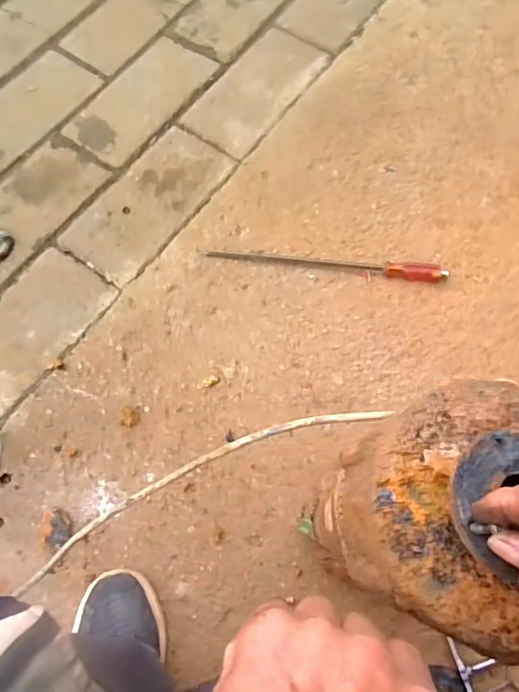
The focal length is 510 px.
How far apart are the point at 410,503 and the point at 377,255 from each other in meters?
0.557

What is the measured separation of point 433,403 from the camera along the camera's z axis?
318 mm

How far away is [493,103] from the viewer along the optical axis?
0.912 m

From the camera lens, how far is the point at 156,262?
0.777 m

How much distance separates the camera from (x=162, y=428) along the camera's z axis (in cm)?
69.4

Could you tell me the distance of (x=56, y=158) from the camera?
83.8cm

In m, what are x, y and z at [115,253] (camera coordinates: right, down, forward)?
(-0.219, -0.141, 0.780)

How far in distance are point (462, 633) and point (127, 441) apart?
19.77 inches

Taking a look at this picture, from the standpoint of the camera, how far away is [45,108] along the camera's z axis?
87.5cm

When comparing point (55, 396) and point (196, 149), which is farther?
point (196, 149)

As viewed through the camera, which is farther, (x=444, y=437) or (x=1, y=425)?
(x=1, y=425)

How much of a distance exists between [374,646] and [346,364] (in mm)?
547

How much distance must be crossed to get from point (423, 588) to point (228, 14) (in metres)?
1.050

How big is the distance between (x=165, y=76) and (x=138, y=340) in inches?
19.85

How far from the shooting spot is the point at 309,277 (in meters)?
0.779

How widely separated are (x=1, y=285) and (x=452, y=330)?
664 mm

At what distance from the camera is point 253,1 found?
99.5 cm

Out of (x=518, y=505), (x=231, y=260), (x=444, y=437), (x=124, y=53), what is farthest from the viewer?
(x=124, y=53)

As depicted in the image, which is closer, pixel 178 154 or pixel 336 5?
pixel 178 154

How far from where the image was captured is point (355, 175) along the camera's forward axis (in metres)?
0.842

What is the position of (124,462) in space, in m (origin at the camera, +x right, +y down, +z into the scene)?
(-0.179, 0.153, 0.678)

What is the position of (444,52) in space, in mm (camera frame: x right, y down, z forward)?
(342, -542, 946)

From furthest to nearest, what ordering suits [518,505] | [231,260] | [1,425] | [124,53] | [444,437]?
1. [124,53]
2. [231,260]
3. [1,425]
4. [444,437]
5. [518,505]
